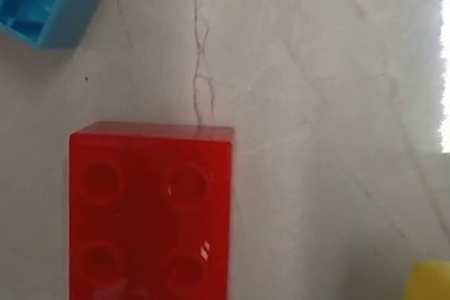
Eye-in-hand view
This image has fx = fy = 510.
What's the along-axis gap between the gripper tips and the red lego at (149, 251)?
0.6 centimetres
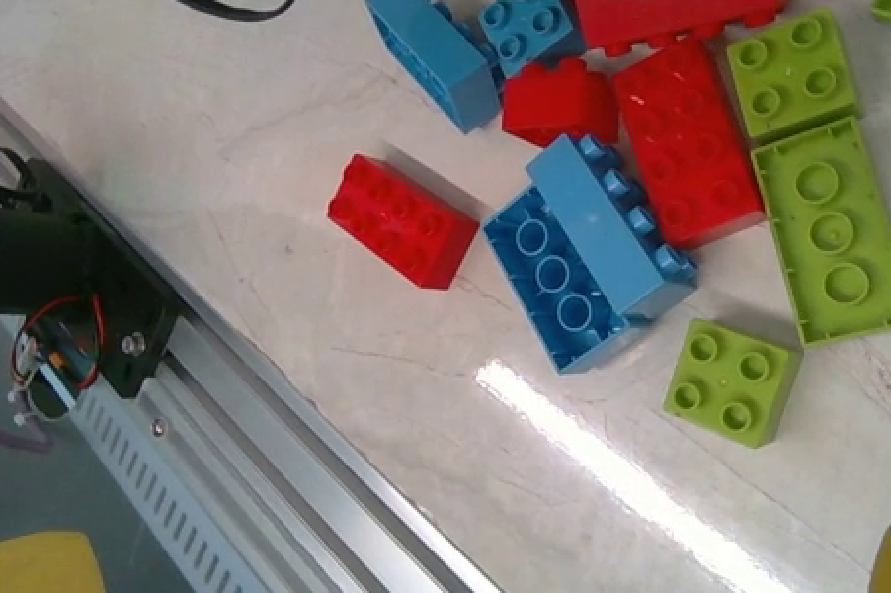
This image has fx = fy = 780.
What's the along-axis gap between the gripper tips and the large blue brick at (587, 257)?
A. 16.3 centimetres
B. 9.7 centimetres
A.
